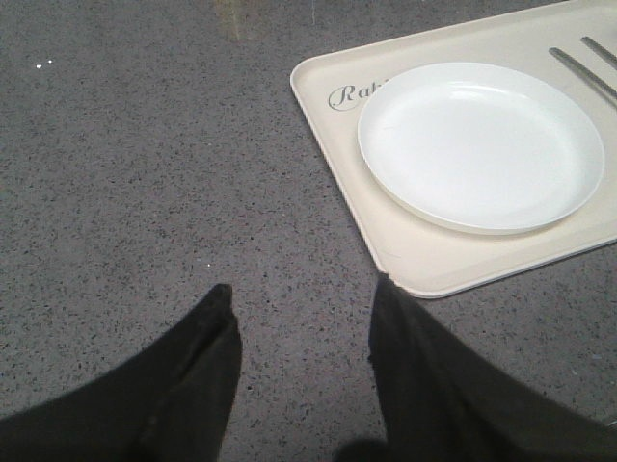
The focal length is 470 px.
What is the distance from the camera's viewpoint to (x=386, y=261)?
0.327 meters

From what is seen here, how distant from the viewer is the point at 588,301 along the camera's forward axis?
0.303 metres

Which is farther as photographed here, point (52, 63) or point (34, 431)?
point (52, 63)

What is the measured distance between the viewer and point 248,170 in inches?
15.15

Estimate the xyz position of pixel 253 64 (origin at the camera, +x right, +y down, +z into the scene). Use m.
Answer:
(-0.056, -0.145, 0.475)

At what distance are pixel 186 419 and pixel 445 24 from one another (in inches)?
20.26

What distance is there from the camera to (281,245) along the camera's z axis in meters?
0.338

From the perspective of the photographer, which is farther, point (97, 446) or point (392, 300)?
point (392, 300)

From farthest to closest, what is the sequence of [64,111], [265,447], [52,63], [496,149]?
[52,63]
[64,111]
[496,149]
[265,447]

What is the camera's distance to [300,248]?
1.104ft

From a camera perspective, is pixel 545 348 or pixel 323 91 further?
pixel 323 91

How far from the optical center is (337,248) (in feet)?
1.100

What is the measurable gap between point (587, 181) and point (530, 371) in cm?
15.5

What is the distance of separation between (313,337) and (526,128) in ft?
0.834

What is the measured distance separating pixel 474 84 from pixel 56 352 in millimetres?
391

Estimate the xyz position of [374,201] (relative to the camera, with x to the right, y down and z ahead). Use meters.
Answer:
(0.050, -0.006, 0.360)

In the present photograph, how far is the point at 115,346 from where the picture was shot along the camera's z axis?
297mm

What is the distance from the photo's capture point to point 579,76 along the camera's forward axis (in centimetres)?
44.1

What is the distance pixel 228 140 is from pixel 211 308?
12.64 inches

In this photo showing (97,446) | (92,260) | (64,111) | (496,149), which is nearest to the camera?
(97,446)

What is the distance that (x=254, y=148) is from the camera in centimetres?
40.0

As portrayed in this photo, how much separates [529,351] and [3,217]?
0.383 m

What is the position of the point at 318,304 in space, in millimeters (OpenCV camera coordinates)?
(6, 62, 309)
